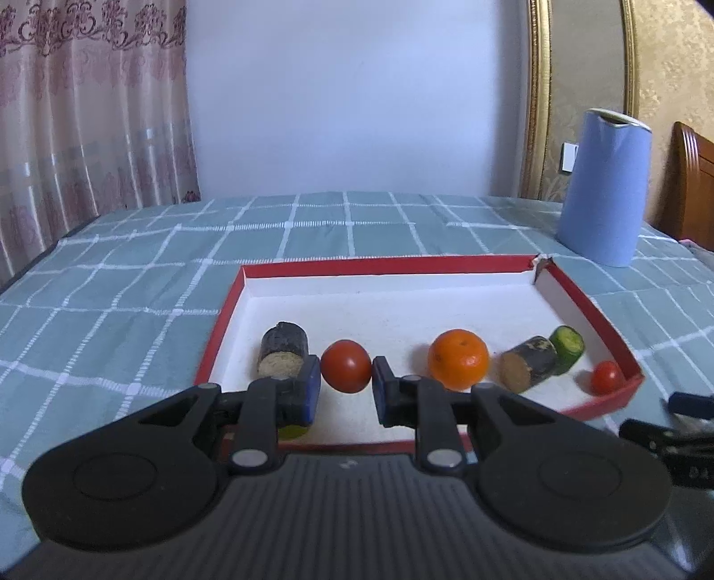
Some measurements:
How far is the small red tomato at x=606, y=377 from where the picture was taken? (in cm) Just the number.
18.6
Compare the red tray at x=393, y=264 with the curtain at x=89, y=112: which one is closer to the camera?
red tray
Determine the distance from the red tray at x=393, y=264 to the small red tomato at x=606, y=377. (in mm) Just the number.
216
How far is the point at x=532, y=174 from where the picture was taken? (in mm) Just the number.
848
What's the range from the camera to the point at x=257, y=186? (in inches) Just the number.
46.3
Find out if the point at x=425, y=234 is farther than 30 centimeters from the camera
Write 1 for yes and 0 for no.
1
